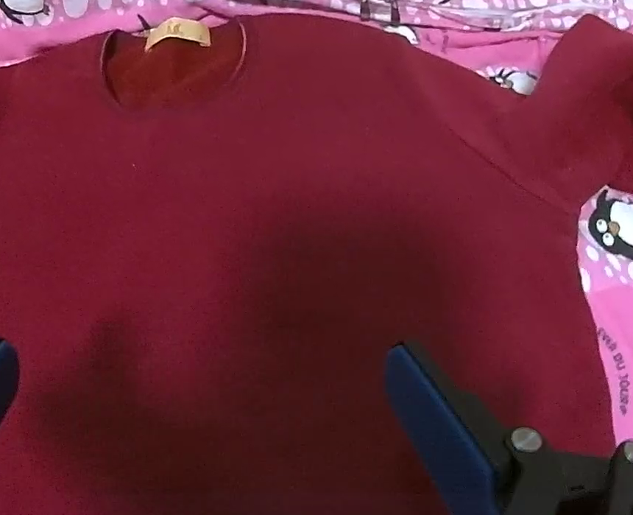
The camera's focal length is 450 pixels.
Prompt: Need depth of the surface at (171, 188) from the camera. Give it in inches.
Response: 7.7

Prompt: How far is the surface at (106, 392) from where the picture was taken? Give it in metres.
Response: 0.139

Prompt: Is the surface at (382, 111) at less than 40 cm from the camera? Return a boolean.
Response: True

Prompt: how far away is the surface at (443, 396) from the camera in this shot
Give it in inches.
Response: 3.7

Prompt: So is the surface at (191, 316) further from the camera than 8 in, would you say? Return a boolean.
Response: False

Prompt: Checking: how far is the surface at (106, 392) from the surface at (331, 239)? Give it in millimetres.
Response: 103

